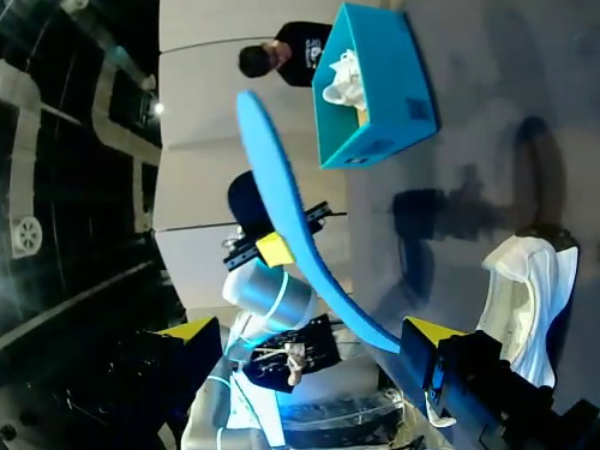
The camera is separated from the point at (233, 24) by 144.0 centimetres.
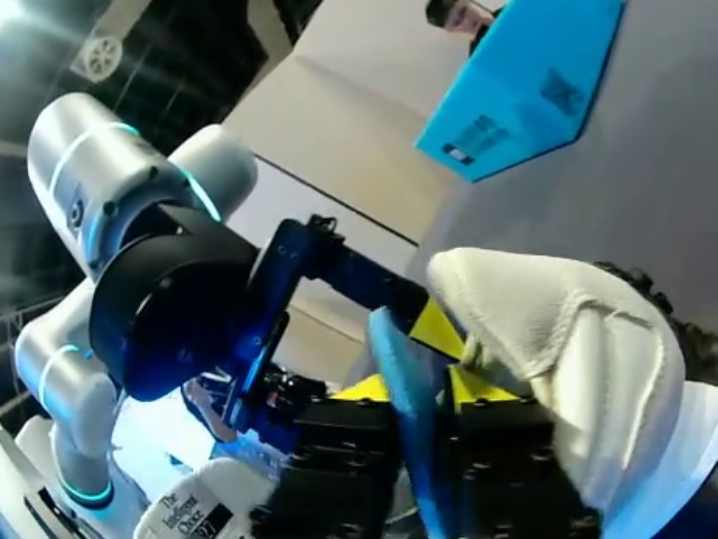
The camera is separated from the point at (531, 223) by 29.7 centimetres.
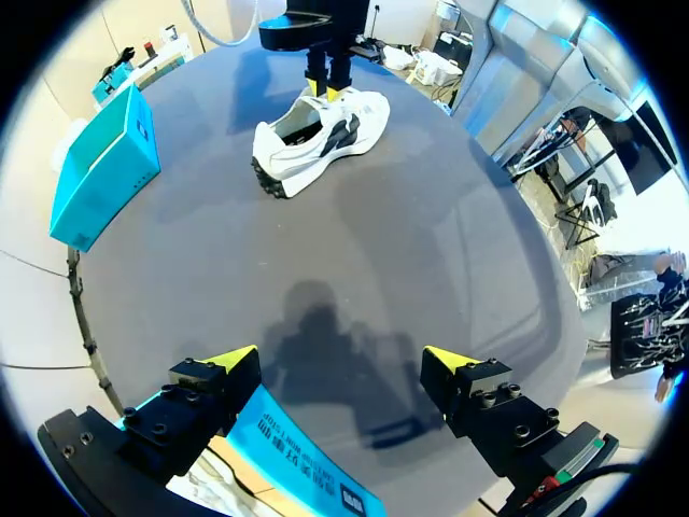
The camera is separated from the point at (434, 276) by 33.1 centimetres.
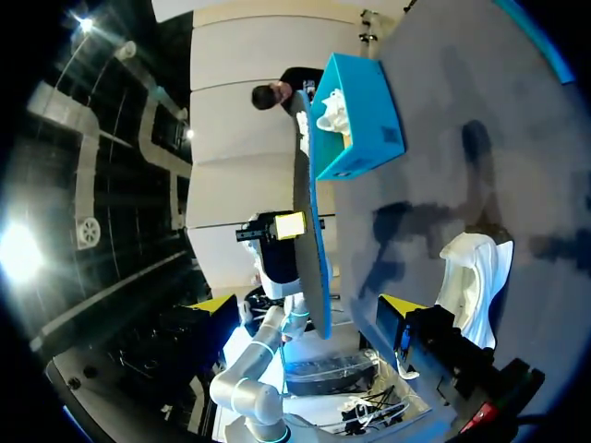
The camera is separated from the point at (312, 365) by 204.7 centimetres.
